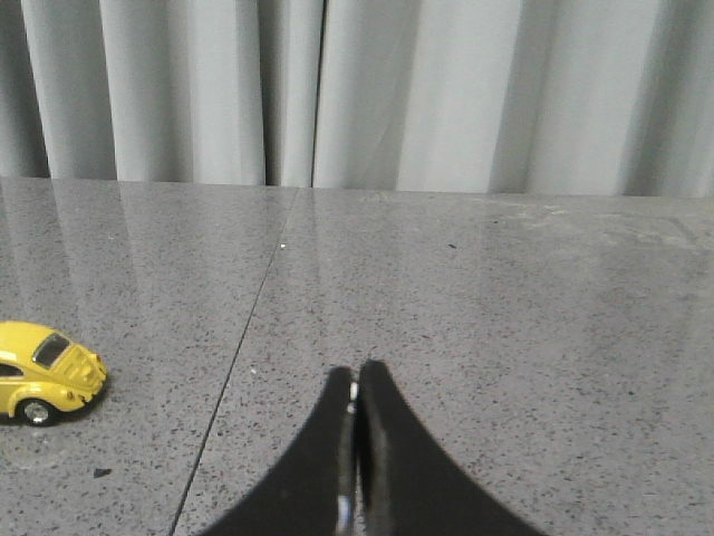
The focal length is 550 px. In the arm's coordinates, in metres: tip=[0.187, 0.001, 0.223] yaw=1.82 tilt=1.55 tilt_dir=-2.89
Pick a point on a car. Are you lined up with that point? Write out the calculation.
Car: at (50, 374)
Spot straight below the gripper: below the image
Error right in the image ≈ -0.162 m
Error up in the image ≈ 0.142 m
Image right, in the arm's axes = (cos(yaw), sin(yaw)) = (cos(1.82), sin(1.82)) = (-0.247, 0.969)
Image up, in the arm's axes = (-sin(yaw), cos(yaw)) = (-0.969, -0.247)
Move = error right * image right + error up * image up = -0.162 * (-0.247, 0.969) + 0.142 * (-0.969, -0.247) = (-0.098, -0.192) m
New position = tip + move = (0.187, 0.001) + (-0.098, -0.192) = (0.089, -0.191) m
Distance to move = sqrt((-0.098)^2 + (-0.192)^2) = 0.216 m
Lined up (within 0.02 m)? 0.216 >= 0.02, so no
